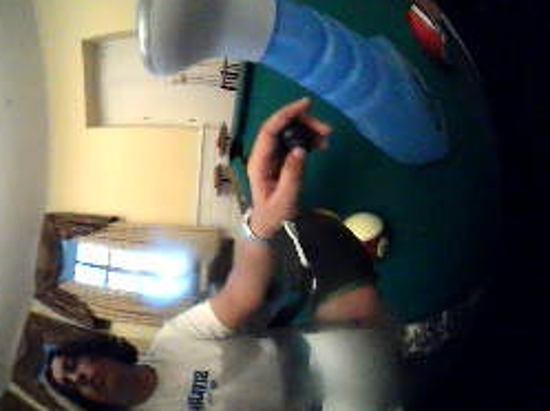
From the camera, how far is point column 193, row 215 in cm?
Maybe 239 cm.
How far into the scene is point column 104, row 131, counting from the camera in cm?
Depth: 148 cm.
what is distance of point column 78, row 230 to the camera
I need it in cm.
It's roughly 132 cm from the lens.
Could you estimate how far point column 104, row 224 is from the camera in cm?
Depth: 158 cm.
